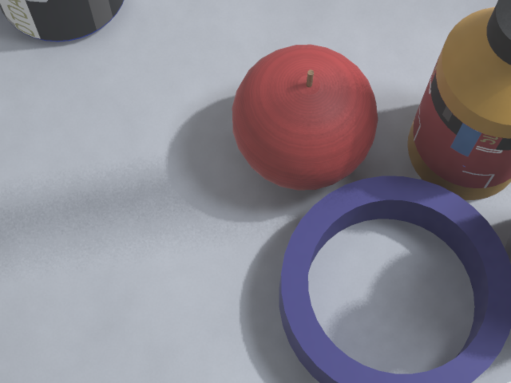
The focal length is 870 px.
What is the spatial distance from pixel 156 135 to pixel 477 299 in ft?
0.547

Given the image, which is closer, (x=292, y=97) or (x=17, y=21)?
(x=292, y=97)

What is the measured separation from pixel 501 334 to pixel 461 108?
0.314 ft

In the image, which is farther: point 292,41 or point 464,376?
point 292,41

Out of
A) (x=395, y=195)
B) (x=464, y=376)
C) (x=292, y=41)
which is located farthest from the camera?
(x=292, y=41)

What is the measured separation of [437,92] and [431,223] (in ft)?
0.219

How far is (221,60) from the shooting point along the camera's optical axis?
1.429 ft

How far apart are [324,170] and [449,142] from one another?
54 mm

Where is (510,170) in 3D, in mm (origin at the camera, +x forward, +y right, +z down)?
(382, 112, -9)

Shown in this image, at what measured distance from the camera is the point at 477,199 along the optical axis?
0.408 meters

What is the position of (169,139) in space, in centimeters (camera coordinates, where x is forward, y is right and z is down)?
(41.9, -4.1, -2.5)

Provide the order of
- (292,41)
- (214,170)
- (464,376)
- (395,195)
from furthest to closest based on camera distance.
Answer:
1. (292,41)
2. (214,170)
3. (395,195)
4. (464,376)

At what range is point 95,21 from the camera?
1.408 ft

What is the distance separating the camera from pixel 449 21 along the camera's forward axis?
446mm

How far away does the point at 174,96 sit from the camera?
42.8 cm

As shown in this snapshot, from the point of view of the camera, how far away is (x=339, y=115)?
362 mm

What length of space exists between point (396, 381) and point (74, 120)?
0.639 ft

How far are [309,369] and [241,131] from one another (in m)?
0.106

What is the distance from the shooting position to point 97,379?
0.375m

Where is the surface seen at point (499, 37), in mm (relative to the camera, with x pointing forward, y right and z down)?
(316, 88, -56)

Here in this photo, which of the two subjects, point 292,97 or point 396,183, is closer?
point 292,97

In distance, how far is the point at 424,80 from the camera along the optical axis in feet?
1.420

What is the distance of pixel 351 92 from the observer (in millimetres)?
367
